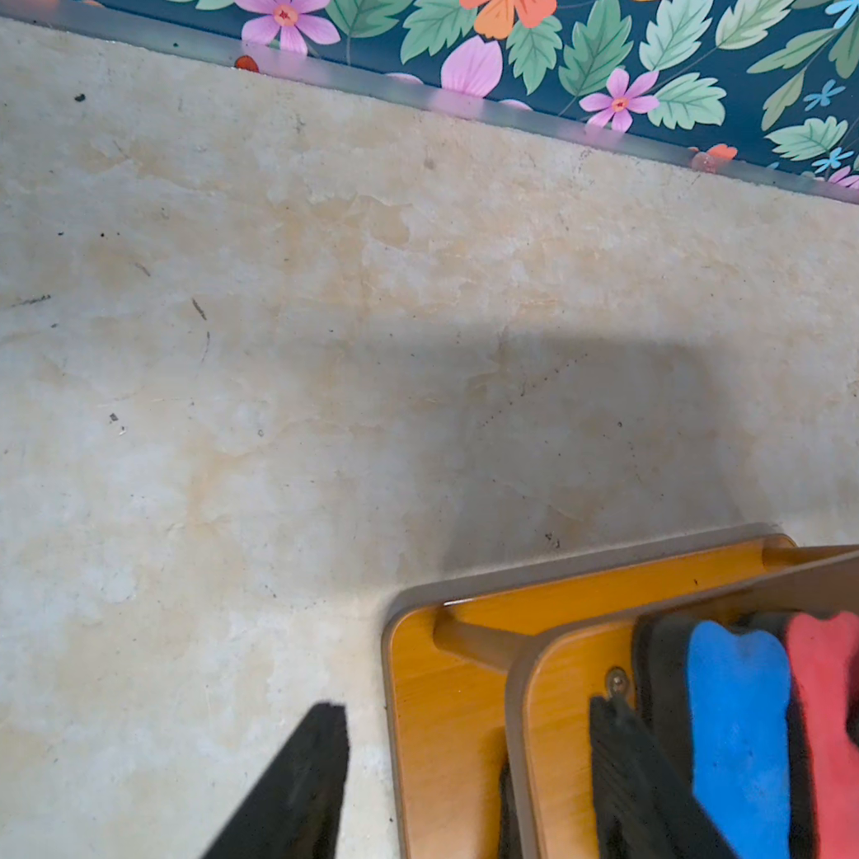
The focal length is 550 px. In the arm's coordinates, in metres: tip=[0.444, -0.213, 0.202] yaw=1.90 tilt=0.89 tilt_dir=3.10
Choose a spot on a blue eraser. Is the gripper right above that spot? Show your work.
Blue eraser: at (735, 729)
Where the gripper would land: (313, 660)
Error right in the picture ~ 0.084 m
Error up in the picture ~ -0.010 m
Picture right, in the arm's axes = (cos(yaw), sin(yaw)) = (cos(1.90), sin(1.90)) = (-0.323, 0.946)
Picture up, in the arm's axes = (-sin(yaw), cos(yaw)) = (-0.946, -0.323)
Move = error right * picture right + error up * picture up = 0.084 * (-0.323, 0.946) + (-0.010) * (-0.946, -0.323) = (-0.018, 0.083) m
Target = tip + move = (0.444, -0.213) + (-0.018, 0.083) = (0.426, -0.130) m
Length of the move = sqrt((-0.018)**2 + 0.083**2) = 0.085 m
Lined up (within 0.02 m)? 0.085 >= 0.02, so no
